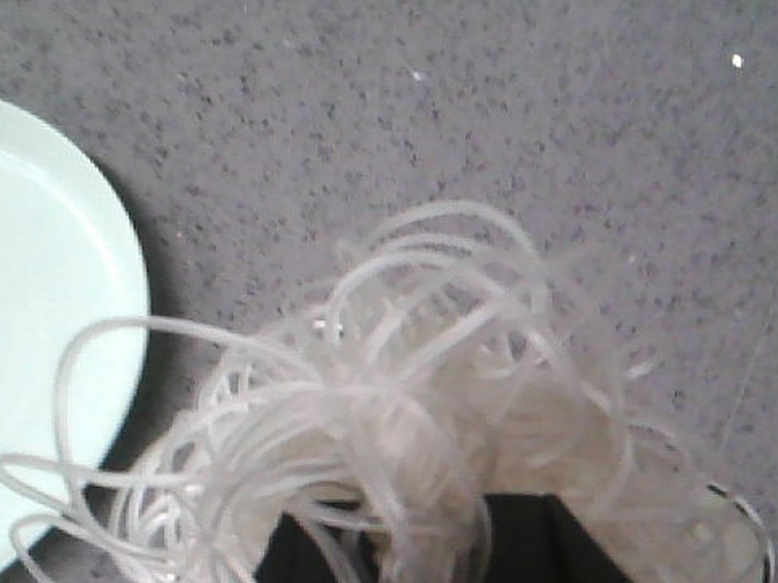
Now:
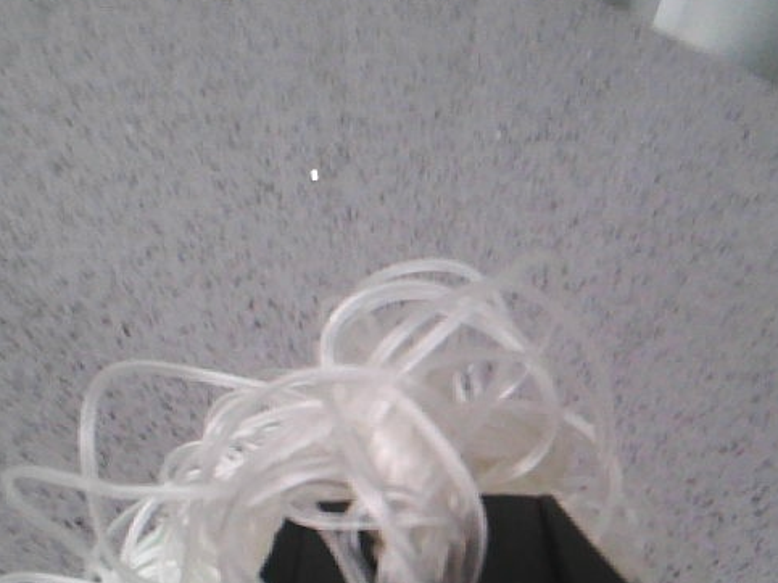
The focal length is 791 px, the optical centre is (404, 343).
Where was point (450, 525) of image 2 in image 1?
moved
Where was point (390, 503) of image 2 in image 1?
moved
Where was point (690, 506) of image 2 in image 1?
[186, 99]
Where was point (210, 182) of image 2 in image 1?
out of view
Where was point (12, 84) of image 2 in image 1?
out of view
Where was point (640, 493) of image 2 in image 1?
[137, 97]
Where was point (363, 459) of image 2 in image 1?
moved
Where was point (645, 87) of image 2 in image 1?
out of view
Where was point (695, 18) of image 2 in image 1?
out of view
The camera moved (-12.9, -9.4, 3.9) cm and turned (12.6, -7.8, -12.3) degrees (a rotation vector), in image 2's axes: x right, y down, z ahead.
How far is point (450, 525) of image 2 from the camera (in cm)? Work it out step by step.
In image 1: it moved, so can't triangulate
Depth ≈ 11.5 cm
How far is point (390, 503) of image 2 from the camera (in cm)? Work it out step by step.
In image 1: it moved, so can't triangulate
Depth ≈ 11.7 cm
